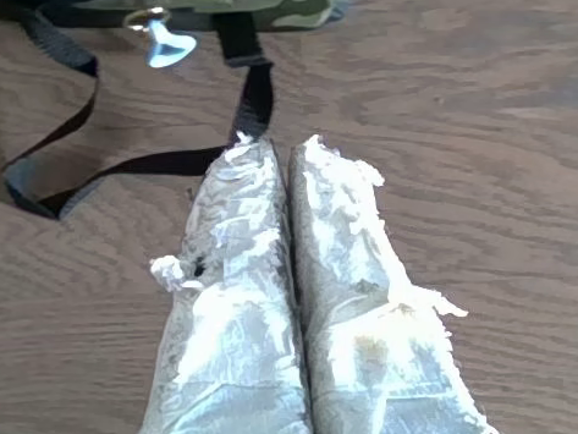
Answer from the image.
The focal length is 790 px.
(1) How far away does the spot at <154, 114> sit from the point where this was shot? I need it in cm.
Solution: 61 centimeters.
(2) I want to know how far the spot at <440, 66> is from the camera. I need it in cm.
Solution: 61 centimeters.
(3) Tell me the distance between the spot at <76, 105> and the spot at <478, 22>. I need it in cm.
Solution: 32 centimeters.
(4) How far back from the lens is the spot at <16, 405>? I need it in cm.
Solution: 60 centimeters.
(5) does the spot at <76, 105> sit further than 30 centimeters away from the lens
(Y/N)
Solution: Y.
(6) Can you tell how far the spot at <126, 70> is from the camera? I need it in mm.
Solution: 610 millimeters.
